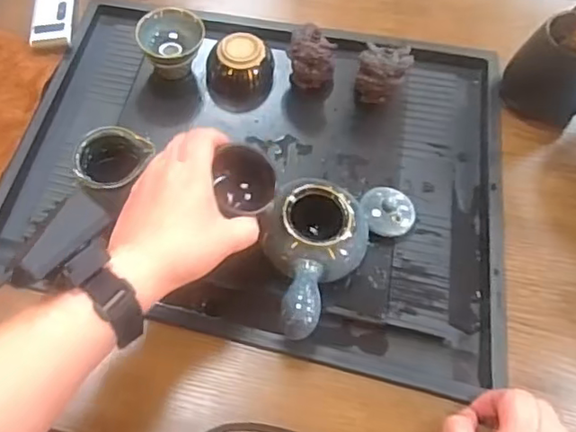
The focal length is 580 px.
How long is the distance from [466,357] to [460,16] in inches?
15.61

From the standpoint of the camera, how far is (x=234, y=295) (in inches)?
22.32

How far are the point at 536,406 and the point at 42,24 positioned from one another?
0.59 metres

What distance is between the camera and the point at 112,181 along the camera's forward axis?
0.50m

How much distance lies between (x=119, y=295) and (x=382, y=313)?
266 millimetres

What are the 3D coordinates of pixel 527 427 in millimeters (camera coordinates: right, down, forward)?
(156, 143, 464)

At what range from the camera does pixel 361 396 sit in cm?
50.6

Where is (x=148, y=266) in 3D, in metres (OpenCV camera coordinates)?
(-0.094, 0.033, 0.377)

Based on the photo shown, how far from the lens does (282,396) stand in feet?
1.64

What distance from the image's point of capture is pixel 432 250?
0.58 m

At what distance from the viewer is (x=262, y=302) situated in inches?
22.38

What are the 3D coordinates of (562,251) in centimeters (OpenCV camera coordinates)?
(23.3, 2.8, 59.0)

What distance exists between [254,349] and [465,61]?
1.345 ft

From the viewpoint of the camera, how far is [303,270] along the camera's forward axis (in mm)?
498

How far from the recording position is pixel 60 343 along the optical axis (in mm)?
326

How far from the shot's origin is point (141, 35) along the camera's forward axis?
602mm
